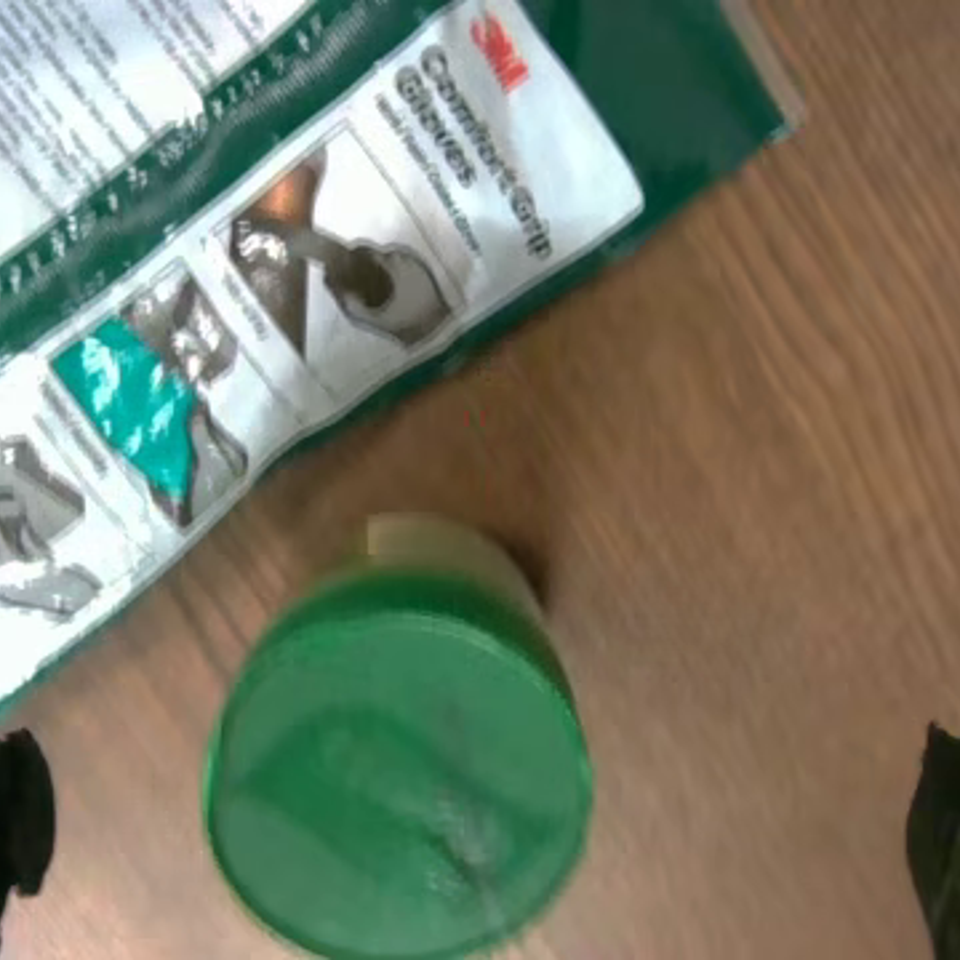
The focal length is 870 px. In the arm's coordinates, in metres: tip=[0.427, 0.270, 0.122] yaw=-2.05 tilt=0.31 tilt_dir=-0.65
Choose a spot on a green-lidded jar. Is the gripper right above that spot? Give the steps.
Green-lidded jar: at (396, 782)
Going straight down, the gripper lands at: (442, 663)
Error right in the image ~ -0.008 m
Error up in the image ~ -0.020 m
Image right, in the arm's axes = (cos(yaw), sin(yaw)) = (cos(-2.05), sin(-2.05)) = (-0.461, -0.887)
Image up, in the arm's axes = (-sin(yaw), cos(yaw)) = (0.887, -0.461)
Move = error right * image right + error up * image up = -0.008 * (-0.461, -0.887) + (-0.020) * (0.887, -0.461) = (-0.014, 0.016) m
New position = tip + move = (0.427, 0.270) + (-0.014, 0.016) = (0.413, 0.286) m
Length of the move = sqrt((-0.014)**2 + 0.016**2) = 0.021 m
Lined up (within 0.02 m)? 0.021 >= 0.02, so no
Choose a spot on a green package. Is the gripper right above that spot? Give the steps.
Green package: at (140, 225)
Going straight down, the gripper lands at: (442, 663)
Error right in the image ~ -0.066 m
Error up in the image ~ 0.079 m
Image right, in the arm's axes = (cos(yaw), sin(yaw)) = (cos(-2.05), sin(-2.05)) = (-0.461, -0.887)
Image up, in the arm's axes = (-sin(yaw), cos(yaw)) = (0.887, -0.461)
Move = error right * image right + error up * image up = -0.066 * (-0.461, -0.887) + 0.079 * (0.887, -0.461) = (0.100, 0.022) m
New position = tip + move = (0.427, 0.270) + (0.100, 0.022) = (0.527, 0.292) m
Length of the move = sqrt(0.100**2 + 0.022**2) = 0.102 m
Lined up (within 0.02 m)? 0.102 >= 0.02, so no
